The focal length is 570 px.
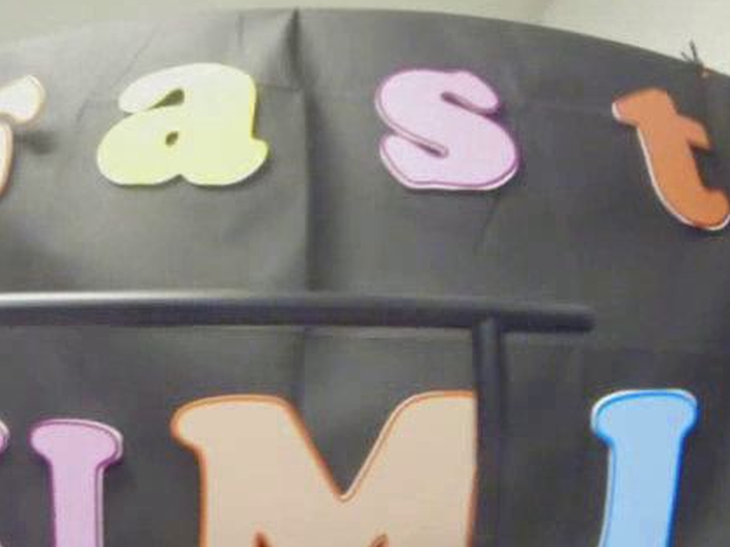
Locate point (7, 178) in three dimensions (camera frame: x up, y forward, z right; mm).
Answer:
(181, 673, -492)

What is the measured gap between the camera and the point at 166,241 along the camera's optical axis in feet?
2.108

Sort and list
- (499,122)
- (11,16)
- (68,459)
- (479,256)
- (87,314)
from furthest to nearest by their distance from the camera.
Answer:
(11,16) → (499,122) → (479,256) → (68,459) → (87,314)

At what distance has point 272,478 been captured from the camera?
52.6 cm

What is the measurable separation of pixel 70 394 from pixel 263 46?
0.637m

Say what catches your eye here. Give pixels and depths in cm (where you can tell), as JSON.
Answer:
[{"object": "rail", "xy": [131, 312], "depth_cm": 23.4}, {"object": "post", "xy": [486, 474]}]

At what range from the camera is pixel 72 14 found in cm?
85.2

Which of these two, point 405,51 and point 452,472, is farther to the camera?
point 405,51

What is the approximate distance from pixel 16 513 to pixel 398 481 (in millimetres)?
462

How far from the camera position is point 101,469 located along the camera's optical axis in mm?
532

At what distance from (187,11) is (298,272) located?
0.603 metres

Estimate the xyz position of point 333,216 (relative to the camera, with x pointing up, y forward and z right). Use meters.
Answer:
(0.077, 0.674, -0.035)

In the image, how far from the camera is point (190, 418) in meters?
0.529

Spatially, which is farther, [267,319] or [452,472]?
[452,472]

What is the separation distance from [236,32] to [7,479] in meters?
0.816

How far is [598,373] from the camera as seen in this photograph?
2.034 feet

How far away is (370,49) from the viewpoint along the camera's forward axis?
2.617 ft

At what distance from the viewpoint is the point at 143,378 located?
0.570m
